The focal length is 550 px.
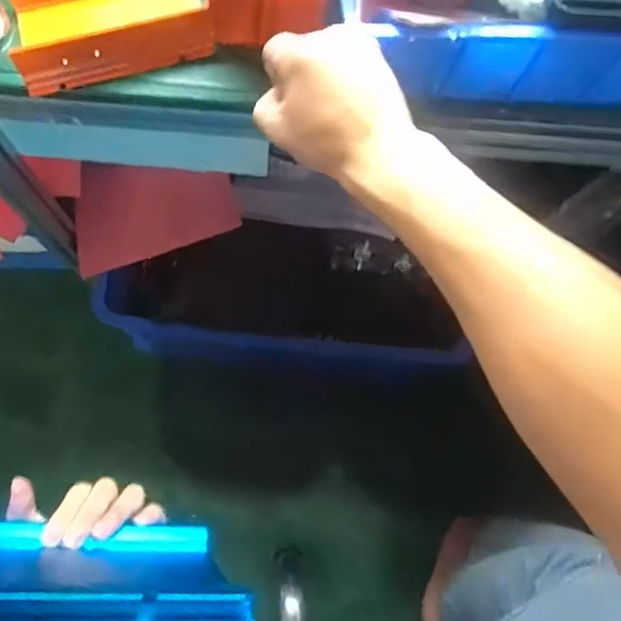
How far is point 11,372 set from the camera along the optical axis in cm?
101.1

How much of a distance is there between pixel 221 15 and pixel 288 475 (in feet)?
2.905

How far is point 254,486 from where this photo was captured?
1.118 meters

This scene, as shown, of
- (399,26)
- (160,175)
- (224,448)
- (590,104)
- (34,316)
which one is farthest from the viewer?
(224,448)

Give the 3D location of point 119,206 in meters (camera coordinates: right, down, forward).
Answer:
(-0.299, -0.162, 0.811)

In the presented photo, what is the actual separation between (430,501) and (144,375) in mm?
581

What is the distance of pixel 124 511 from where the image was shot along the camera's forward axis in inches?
17.48

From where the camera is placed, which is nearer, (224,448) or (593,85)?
(593,85)

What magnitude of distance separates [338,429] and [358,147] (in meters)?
0.838

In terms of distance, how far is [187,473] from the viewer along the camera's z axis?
1.125 m

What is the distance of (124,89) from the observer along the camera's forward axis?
461 mm

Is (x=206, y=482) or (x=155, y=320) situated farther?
(x=206, y=482)

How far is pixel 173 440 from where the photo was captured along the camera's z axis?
1.132 metres

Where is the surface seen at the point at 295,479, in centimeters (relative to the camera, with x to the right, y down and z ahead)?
(-3.8, 31.8, 110.8)

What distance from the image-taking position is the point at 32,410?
3.389 ft

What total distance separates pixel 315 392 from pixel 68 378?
1.619ft

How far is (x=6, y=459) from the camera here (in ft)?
3.293

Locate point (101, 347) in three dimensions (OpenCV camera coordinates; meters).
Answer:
(-0.432, 0.077, 1.096)

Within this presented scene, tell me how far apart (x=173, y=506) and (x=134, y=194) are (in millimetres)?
636

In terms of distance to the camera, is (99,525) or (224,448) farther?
(224,448)

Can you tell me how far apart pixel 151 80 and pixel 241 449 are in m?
0.830

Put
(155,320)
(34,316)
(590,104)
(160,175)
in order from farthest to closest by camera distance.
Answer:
1. (34,316)
2. (155,320)
3. (160,175)
4. (590,104)

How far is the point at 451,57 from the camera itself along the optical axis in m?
0.402
